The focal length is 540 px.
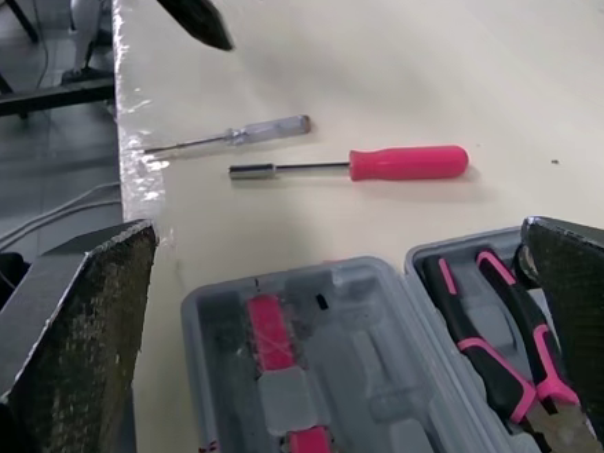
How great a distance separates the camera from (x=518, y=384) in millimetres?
254

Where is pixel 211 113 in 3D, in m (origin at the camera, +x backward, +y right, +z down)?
(-0.444, -0.076, -0.094)

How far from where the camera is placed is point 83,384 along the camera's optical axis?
6.8 cm

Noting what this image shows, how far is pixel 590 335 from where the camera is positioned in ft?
0.268

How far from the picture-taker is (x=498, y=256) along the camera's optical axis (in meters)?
0.313

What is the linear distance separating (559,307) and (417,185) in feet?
0.967

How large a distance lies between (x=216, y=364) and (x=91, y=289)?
20.7 cm

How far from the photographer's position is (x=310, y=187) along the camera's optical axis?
0.379 metres

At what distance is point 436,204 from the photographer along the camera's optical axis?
36.8 cm

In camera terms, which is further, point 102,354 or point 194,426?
point 194,426

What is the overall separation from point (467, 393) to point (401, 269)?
90 mm

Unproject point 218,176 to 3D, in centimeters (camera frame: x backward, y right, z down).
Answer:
(-38.8, -6.1, -3.6)

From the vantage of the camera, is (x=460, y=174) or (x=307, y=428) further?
(x=460, y=174)

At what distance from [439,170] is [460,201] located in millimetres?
26

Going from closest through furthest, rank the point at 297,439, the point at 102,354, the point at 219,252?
the point at 102,354
the point at 297,439
the point at 219,252

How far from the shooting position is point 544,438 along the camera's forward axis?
0.794ft

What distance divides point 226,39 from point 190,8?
35mm

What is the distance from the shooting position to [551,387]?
0.828 feet

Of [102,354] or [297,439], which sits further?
[297,439]

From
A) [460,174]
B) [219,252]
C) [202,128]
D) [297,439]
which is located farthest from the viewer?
[202,128]

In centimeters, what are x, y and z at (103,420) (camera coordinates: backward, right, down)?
(-7.4, -2.7, 2.6)

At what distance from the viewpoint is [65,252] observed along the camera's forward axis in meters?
0.074

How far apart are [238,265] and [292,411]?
0.107 m
